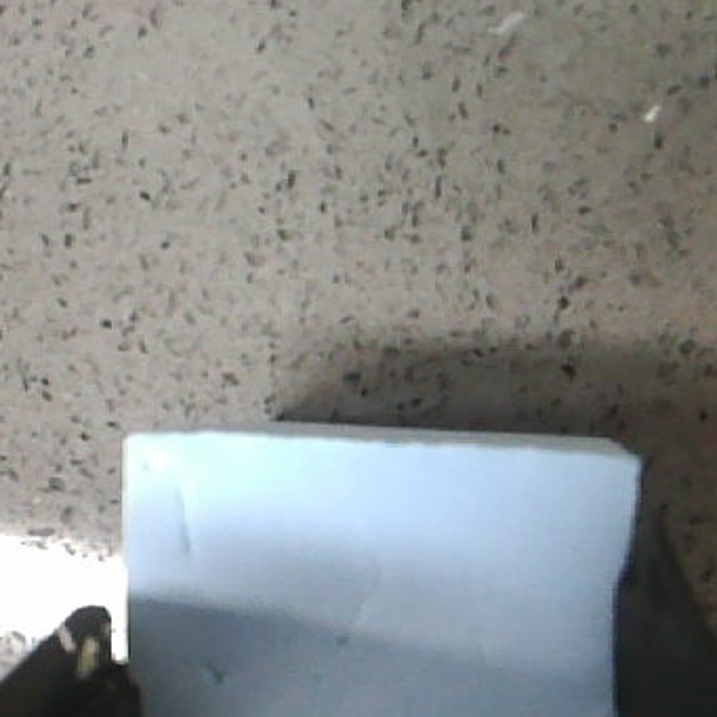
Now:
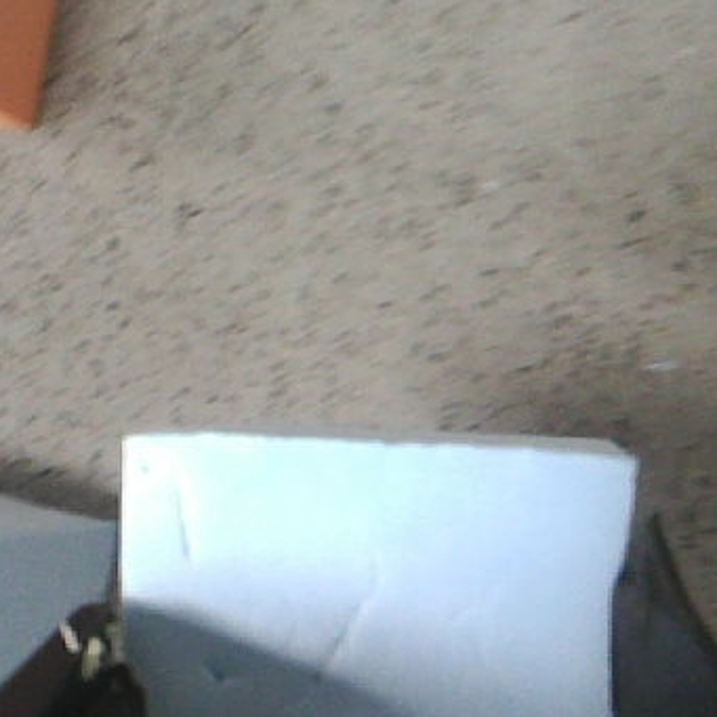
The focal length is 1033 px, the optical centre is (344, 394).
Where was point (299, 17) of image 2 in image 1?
out of view
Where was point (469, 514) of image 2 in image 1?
moved
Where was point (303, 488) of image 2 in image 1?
moved
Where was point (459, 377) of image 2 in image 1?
out of view
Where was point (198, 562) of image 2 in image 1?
moved
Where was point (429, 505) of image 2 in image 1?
moved
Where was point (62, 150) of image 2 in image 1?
out of view
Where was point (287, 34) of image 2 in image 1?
out of view
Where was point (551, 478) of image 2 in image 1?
moved
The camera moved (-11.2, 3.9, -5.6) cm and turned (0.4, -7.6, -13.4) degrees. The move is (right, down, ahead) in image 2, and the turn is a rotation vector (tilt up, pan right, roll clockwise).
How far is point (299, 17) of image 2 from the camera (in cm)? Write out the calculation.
Match in image 1: out of view, so can't triangulate
Depth by eye ≈ 27.8 cm
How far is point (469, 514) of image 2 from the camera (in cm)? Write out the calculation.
Match in image 1: it moved, so can't triangulate
Depth by eye ≈ 11.7 cm
